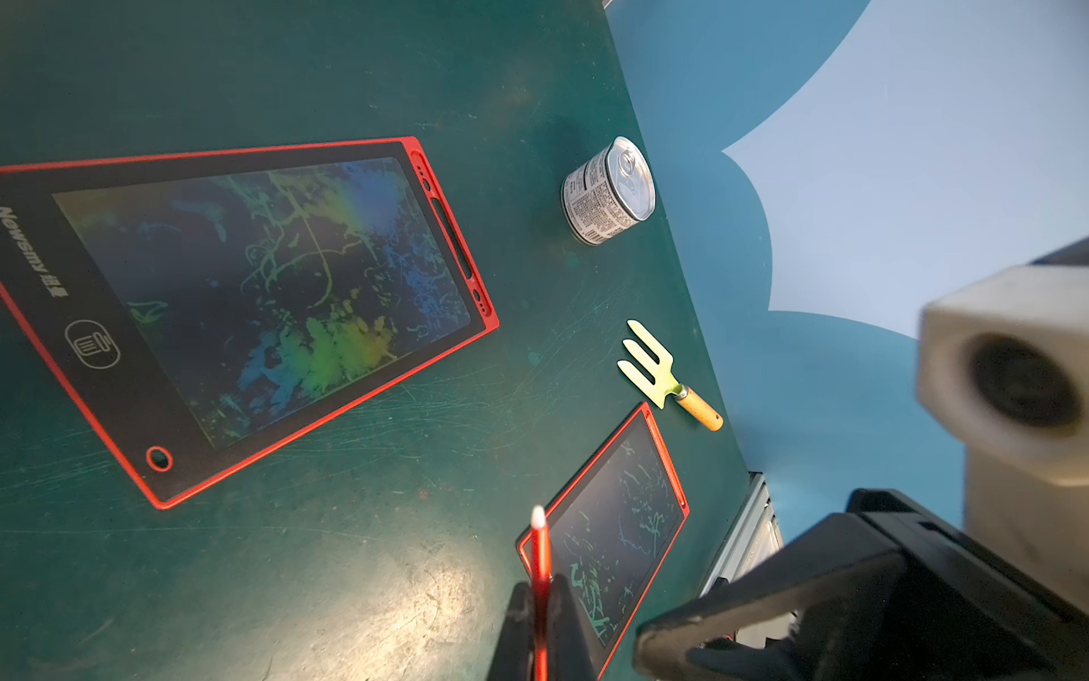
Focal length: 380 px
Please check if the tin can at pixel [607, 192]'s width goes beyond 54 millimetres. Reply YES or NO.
YES
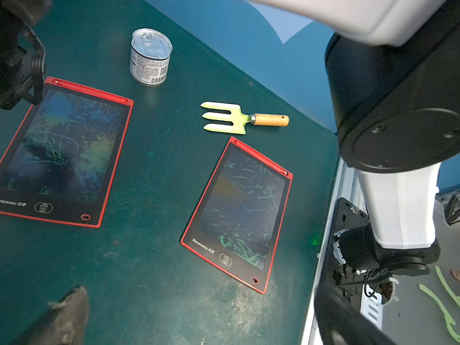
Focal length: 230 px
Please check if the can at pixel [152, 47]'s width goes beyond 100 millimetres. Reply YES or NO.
NO
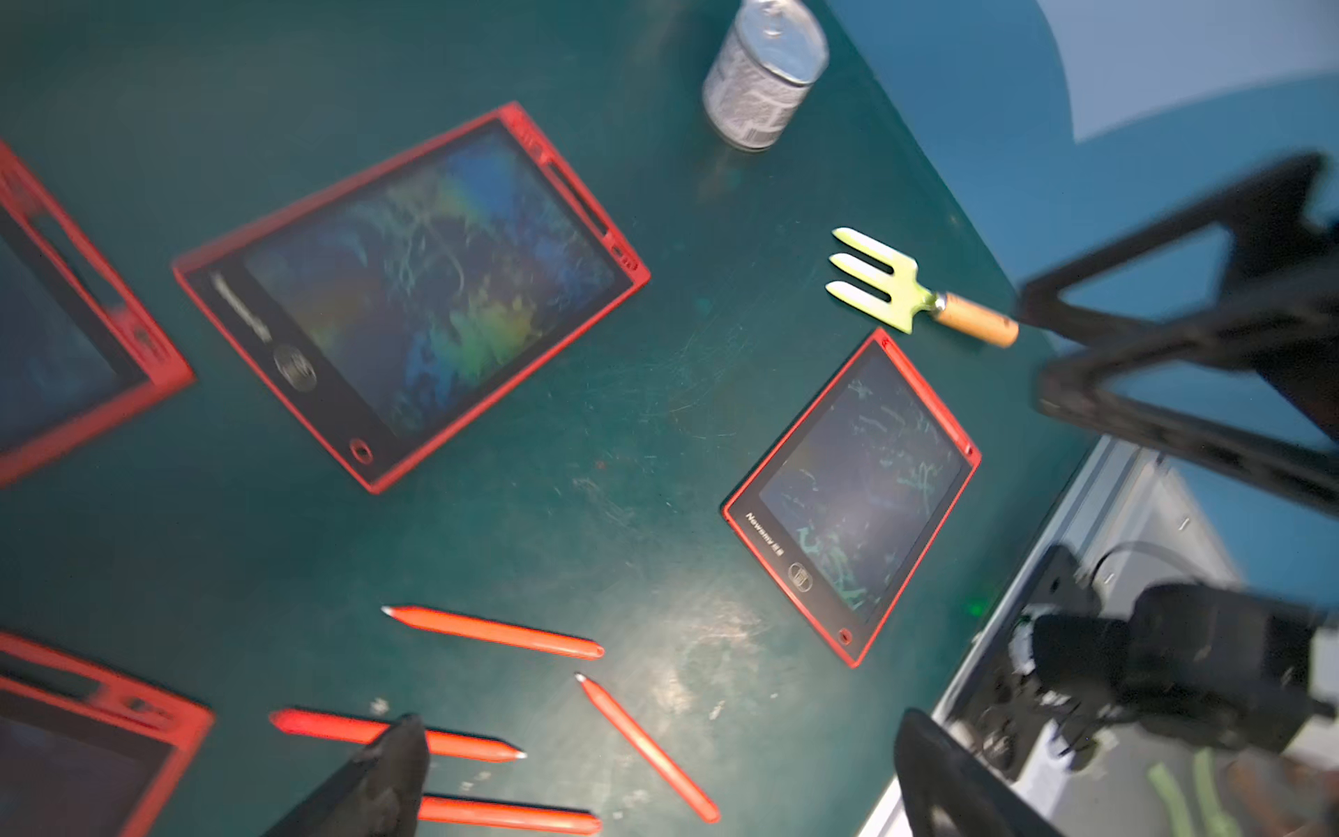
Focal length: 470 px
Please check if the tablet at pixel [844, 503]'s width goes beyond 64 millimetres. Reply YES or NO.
YES
